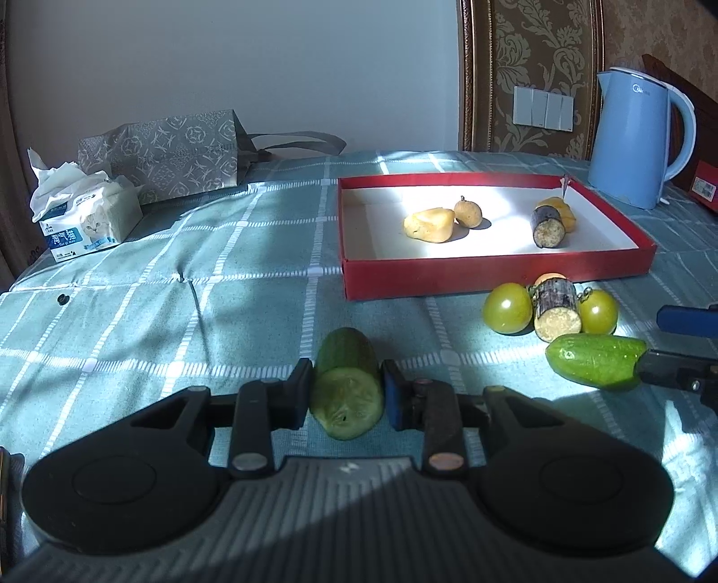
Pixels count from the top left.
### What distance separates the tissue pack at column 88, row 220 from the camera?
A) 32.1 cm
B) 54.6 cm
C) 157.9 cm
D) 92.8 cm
A)

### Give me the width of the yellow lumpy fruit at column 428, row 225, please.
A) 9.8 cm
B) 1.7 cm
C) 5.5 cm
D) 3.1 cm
D)

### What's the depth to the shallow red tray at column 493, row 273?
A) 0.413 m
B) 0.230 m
B)

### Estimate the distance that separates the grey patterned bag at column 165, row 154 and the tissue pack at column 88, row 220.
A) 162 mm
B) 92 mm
A)

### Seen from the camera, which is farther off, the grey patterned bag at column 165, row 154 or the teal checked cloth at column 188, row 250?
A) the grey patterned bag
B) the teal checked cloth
A)

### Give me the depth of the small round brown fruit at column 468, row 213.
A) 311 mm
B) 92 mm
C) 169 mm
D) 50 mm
A)

